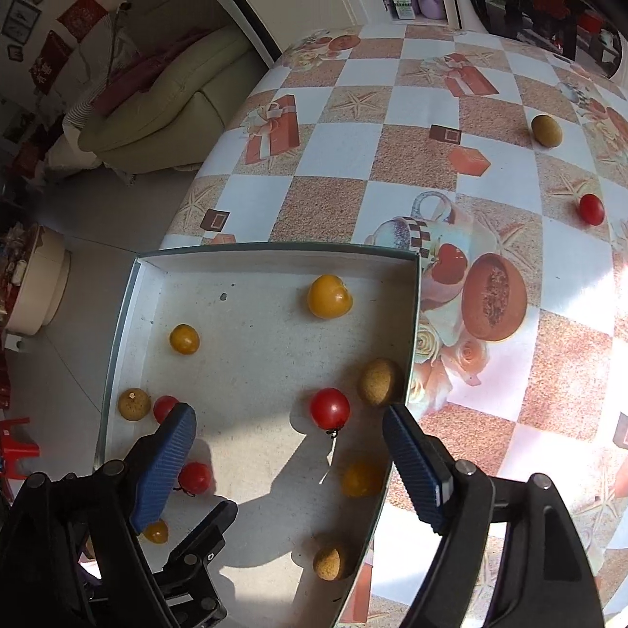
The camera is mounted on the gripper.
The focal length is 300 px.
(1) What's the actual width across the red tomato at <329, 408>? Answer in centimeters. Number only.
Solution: 2.1
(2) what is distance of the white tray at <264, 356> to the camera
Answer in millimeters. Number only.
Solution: 188
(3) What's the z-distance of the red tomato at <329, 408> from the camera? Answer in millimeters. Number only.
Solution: 146
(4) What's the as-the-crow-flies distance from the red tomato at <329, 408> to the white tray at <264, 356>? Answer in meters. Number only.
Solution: 0.060
